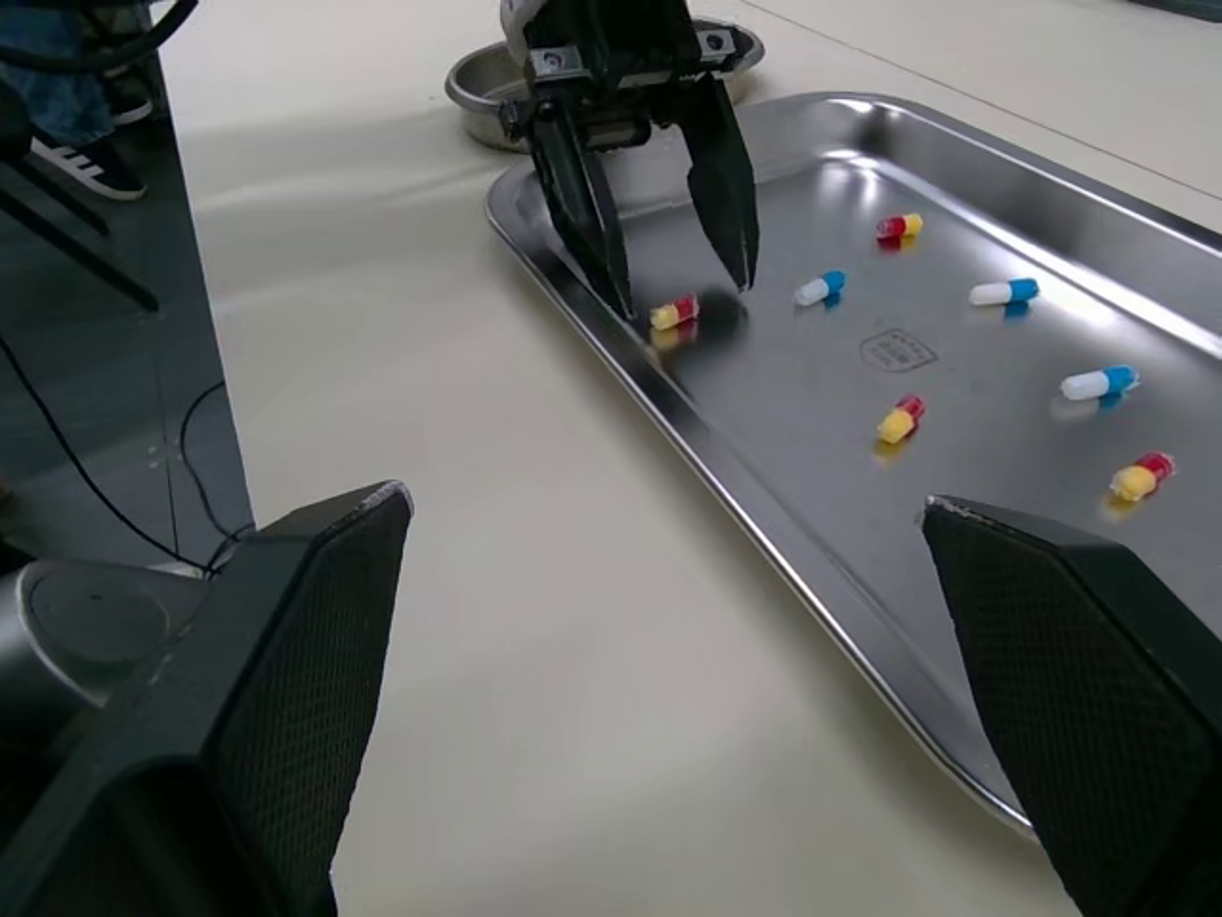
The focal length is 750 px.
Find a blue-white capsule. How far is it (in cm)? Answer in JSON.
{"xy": [1114, 381], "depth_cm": 22.6}
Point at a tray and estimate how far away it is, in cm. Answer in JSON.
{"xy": [774, 402], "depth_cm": 23.7}
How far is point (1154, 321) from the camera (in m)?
0.257
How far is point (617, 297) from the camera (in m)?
0.248
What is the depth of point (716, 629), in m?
0.180
